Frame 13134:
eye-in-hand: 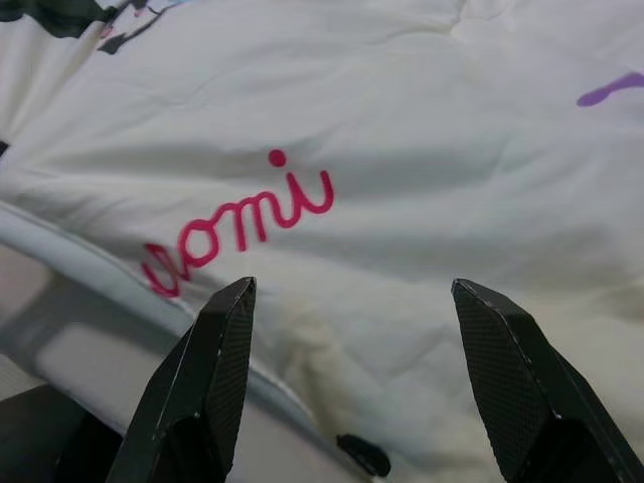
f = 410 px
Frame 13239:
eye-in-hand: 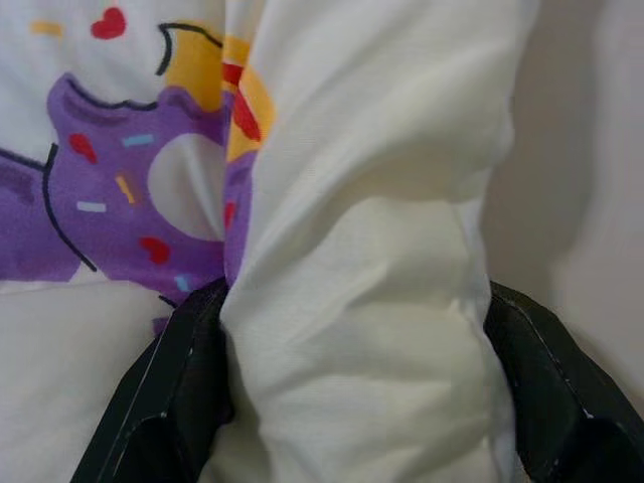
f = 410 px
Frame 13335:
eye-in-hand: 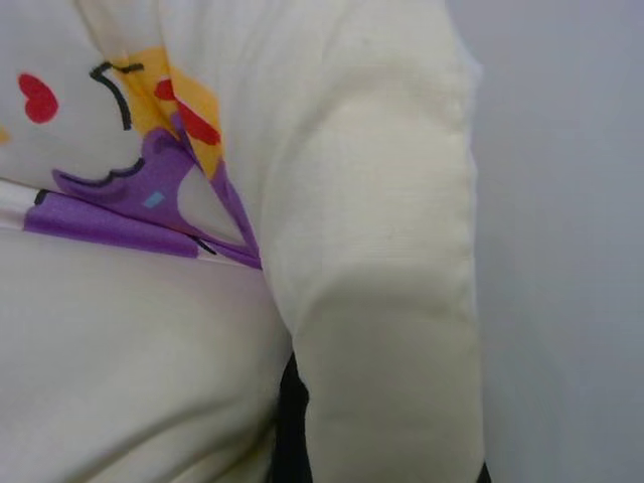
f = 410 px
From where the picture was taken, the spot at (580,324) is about 19.7 cm away.
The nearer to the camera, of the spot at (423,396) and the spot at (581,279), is the spot at (423,396).
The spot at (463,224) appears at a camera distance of 9.0 cm.
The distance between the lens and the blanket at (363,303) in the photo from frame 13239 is 7.0 cm.
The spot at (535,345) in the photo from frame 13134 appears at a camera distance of 7.9 cm.
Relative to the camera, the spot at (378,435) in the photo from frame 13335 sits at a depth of 8.1 cm.
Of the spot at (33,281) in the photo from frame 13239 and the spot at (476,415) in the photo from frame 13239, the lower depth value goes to the spot at (476,415) in the photo from frame 13239.
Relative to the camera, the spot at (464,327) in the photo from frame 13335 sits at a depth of 9.1 cm.
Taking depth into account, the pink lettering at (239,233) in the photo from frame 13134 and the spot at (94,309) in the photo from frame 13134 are 13.0 cm apart.
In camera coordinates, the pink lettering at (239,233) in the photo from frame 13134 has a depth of 21.8 cm.
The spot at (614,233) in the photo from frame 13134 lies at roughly 15.8 cm from the camera.
